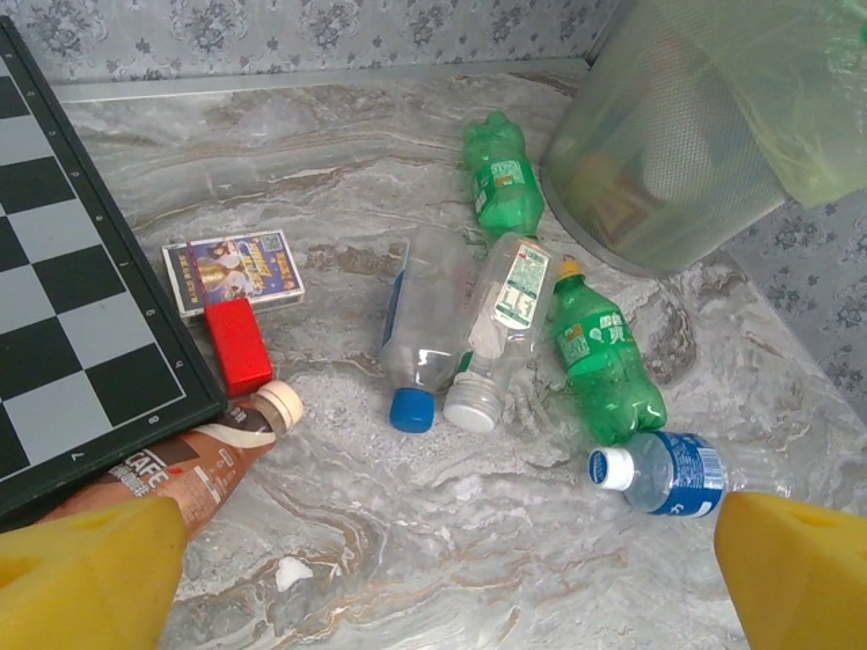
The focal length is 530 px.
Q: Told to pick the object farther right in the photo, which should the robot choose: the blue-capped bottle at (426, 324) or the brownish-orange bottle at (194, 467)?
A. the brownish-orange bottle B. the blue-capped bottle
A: B.
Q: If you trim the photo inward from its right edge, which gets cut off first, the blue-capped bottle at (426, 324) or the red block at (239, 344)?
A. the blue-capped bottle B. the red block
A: A.
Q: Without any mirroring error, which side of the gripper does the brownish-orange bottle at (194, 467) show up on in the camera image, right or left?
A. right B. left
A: B.
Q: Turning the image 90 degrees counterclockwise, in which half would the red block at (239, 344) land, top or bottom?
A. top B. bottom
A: B.
